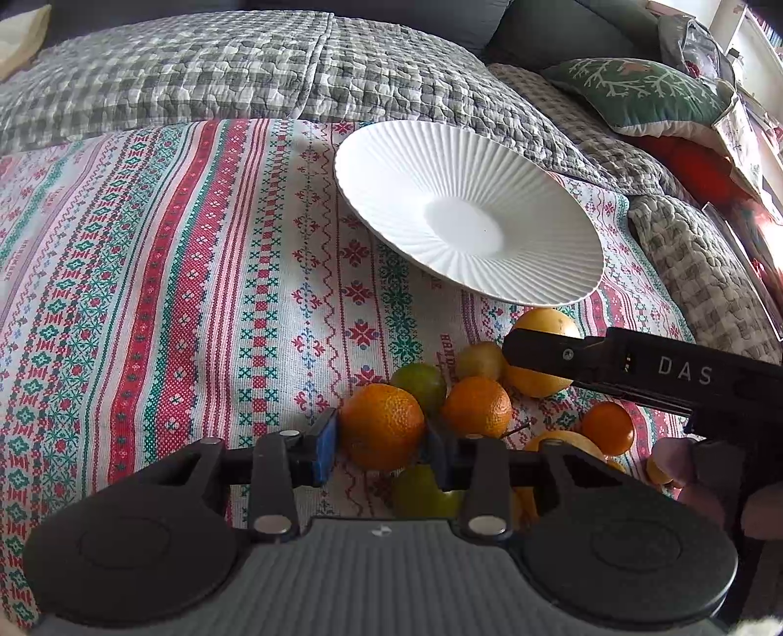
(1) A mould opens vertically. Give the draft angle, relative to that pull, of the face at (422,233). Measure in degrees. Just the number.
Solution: 66
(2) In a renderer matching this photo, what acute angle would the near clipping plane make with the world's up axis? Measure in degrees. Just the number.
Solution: 52
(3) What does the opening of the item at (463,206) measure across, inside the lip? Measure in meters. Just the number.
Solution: 0.197
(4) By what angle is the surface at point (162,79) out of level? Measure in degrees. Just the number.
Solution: 29
